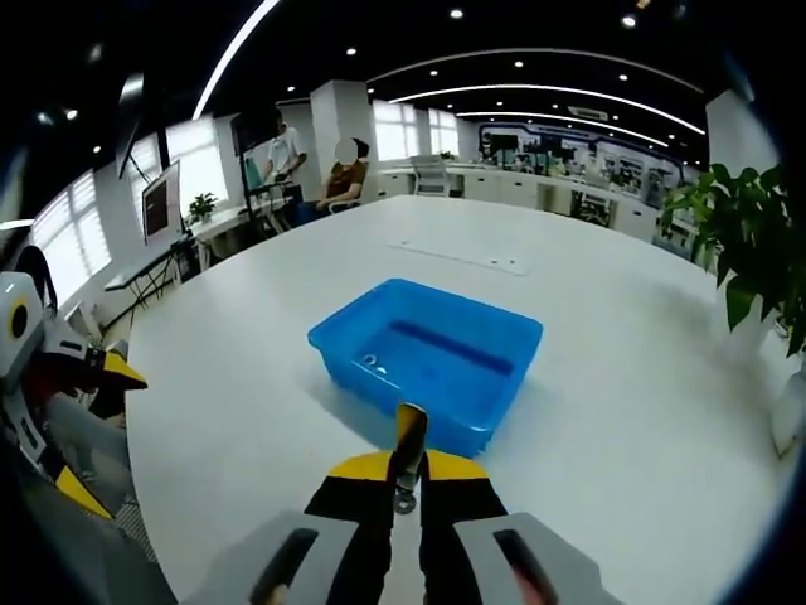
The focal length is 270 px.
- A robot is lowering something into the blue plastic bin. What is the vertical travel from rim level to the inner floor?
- 5.0 cm.
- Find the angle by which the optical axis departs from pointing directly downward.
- 59 degrees.
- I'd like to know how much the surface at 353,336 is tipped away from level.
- 80 degrees.
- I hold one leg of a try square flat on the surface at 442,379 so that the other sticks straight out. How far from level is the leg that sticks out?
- 89 degrees.
